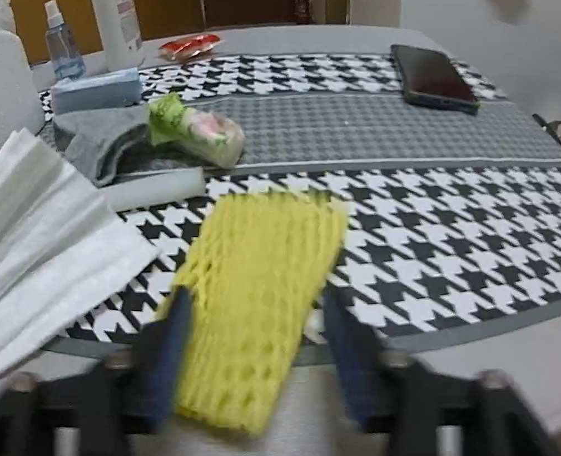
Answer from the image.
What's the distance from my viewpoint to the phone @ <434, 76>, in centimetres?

30.9 cm

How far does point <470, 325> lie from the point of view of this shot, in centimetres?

13.8 cm

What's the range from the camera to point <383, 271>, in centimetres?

16.3 cm

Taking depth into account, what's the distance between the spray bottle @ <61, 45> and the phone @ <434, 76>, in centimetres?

48.7 cm

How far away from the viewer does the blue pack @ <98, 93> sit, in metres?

0.270 m

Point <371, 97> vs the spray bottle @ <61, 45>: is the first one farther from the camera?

no

